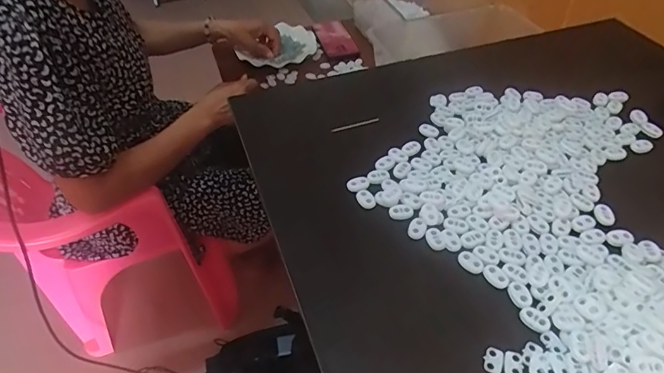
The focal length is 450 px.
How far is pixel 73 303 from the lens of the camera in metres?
1.030

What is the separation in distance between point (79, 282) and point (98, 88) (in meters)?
0.461

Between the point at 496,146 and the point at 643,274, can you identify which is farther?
the point at 496,146

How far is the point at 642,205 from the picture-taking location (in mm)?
433

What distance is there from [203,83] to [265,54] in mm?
213

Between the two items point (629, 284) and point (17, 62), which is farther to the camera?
point (17, 62)

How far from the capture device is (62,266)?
95.4 cm

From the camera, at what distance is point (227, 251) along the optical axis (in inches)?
40.49

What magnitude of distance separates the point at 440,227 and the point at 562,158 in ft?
0.542

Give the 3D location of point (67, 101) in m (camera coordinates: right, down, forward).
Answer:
(-0.381, -0.123, 0.653)

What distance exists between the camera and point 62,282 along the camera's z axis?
38.72 inches

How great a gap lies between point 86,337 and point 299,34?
90.4 centimetres

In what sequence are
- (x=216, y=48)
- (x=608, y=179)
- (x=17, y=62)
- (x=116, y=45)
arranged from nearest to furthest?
(x=608, y=179), (x=17, y=62), (x=116, y=45), (x=216, y=48)

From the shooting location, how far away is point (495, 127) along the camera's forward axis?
1.640ft

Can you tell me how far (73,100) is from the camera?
2.168 feet

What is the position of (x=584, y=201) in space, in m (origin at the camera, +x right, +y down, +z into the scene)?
(0.240, 0.014, 0.429)

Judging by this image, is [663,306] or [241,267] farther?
[241,267]

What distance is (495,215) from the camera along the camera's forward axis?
41.7 centimetres

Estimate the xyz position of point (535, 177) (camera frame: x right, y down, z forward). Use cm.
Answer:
(20.0, -0.9, 44.4)

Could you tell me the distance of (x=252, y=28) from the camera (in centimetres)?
106.7

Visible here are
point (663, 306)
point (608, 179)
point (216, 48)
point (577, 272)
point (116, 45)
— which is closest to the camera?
point (663, 306)

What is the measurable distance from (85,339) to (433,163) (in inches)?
40.70

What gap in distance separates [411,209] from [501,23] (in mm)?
638
